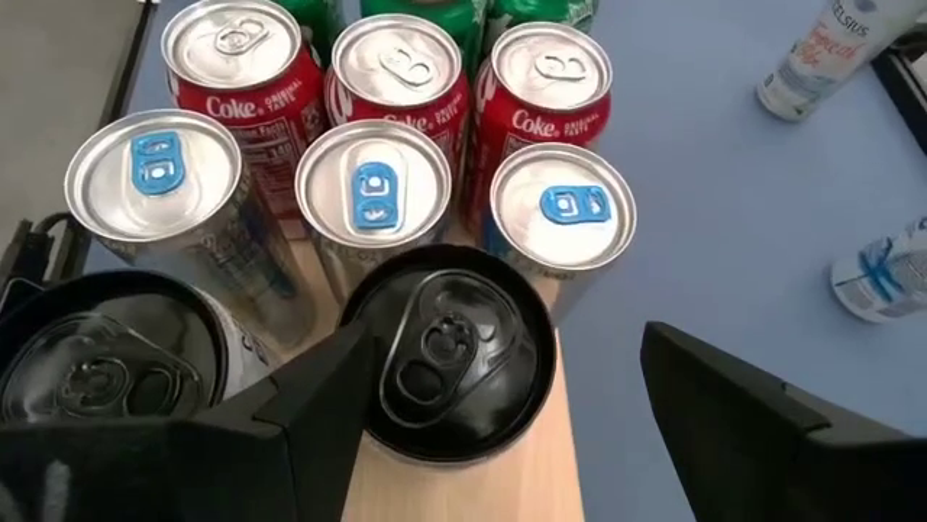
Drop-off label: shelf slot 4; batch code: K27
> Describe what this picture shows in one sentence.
A dark two-fingered gripper hovers over rows of drink cans, some standing on a light wooden surface, with a blue-grey surface beside them and two more cans off to the right.
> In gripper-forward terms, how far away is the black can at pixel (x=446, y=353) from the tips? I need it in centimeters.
1.0
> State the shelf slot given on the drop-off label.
Shelf slot 4
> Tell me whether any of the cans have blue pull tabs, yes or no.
Yes, some of the cans have blue pull tabs.
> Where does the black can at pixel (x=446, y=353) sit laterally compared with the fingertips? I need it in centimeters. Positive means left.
+1.6
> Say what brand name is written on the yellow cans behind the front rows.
Those cans are red rather than yellow, and they say Coke.
